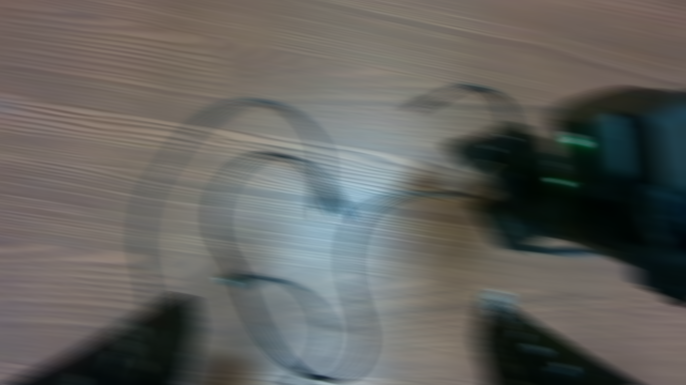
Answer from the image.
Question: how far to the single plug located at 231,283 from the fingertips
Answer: 34.0 centimetres

